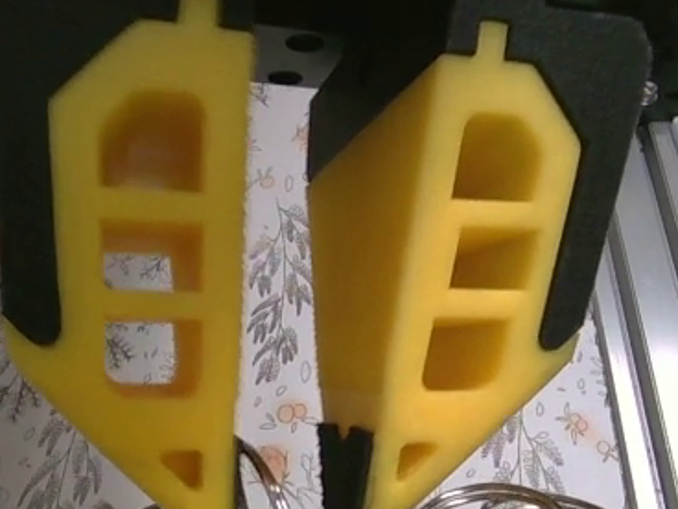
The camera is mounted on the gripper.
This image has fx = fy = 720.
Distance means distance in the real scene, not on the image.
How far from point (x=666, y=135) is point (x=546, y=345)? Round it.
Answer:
around 0.37m
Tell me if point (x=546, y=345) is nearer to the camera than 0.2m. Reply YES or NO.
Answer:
YES
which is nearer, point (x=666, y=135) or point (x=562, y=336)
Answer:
point (x=562, y=336)
